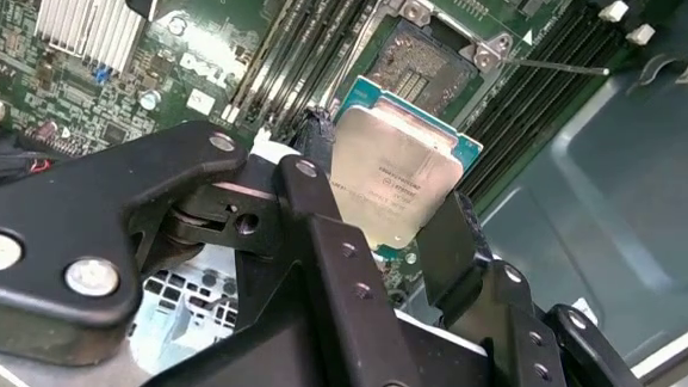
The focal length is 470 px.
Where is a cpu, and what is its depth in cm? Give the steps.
Position in the image: (397, 171)
Opposite edges: (334, 141), (442, 203)
Span in the image = √((442 - 334)² + (203 - 141)²) = 125 px
True span ≈ 4.2 cm
Depth = focal length · true span / span in the image = 470 · 4.2 / 125 = 15.8 cm
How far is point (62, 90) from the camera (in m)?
0.261
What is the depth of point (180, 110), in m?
0.269
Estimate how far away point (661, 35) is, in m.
0.240
